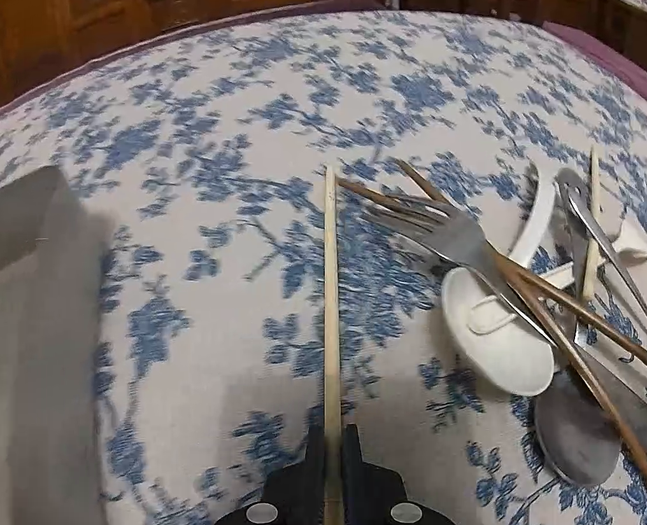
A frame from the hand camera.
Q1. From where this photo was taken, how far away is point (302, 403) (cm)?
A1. Close to 13.7 cm.

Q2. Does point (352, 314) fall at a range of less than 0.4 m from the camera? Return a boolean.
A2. true

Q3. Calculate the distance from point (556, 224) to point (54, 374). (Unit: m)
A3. It's about 0.251 m.

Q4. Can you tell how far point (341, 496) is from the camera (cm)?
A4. Its depth is about 10.9 cm.

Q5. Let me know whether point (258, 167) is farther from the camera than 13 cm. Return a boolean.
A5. true

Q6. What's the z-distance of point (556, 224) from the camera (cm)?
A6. Depth: 19.5 cm.

